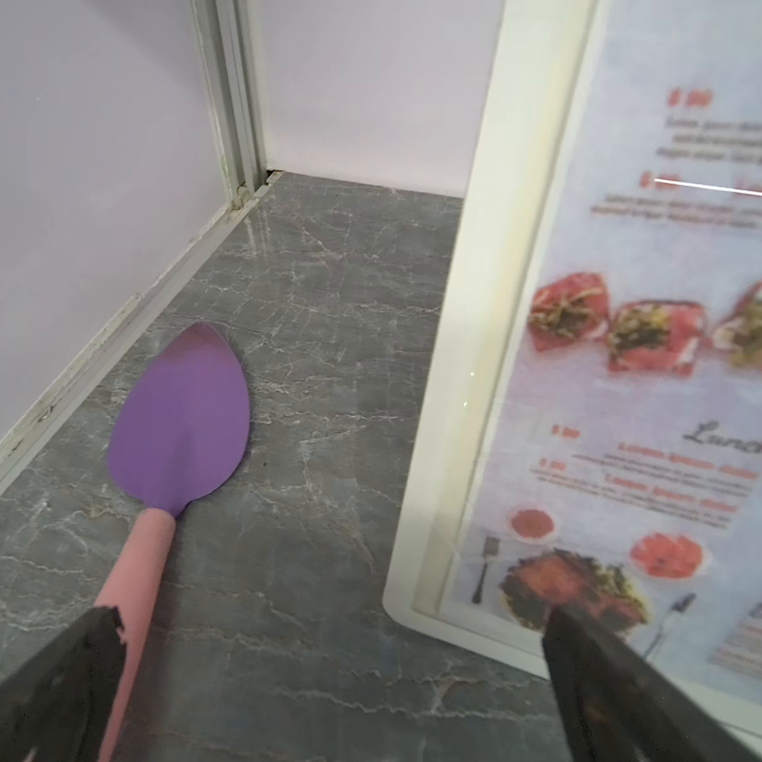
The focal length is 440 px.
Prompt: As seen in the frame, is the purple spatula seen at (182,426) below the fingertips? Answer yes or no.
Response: no

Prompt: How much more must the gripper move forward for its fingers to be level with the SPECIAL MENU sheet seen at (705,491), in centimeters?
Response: 2.2 cm

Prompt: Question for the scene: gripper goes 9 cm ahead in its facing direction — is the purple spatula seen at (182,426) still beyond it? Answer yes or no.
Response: yes

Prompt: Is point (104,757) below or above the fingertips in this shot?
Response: below

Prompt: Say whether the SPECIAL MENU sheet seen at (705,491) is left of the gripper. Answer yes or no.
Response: no

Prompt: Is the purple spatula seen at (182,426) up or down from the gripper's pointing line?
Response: down

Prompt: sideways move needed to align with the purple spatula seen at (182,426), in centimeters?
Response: 7.4 cm left

